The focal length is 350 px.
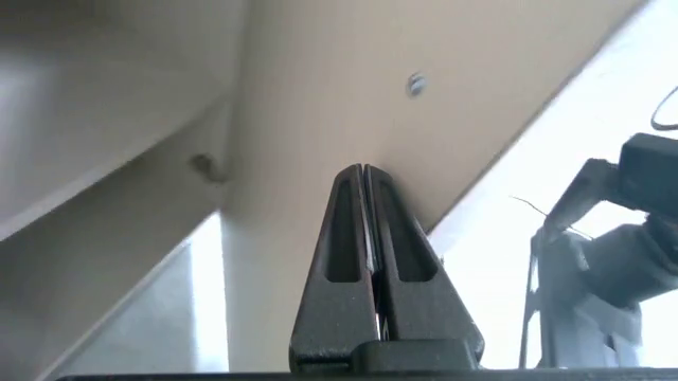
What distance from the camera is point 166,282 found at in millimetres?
707

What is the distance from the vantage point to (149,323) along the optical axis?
0.64 meters

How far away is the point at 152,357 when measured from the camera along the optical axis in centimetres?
60.7

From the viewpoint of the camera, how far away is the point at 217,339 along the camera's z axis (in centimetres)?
66.6

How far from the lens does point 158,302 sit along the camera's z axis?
0.67 metres

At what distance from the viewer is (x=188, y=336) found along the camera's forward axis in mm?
649

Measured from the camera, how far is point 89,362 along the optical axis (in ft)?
1.89

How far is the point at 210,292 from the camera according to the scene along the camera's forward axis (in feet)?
2.36
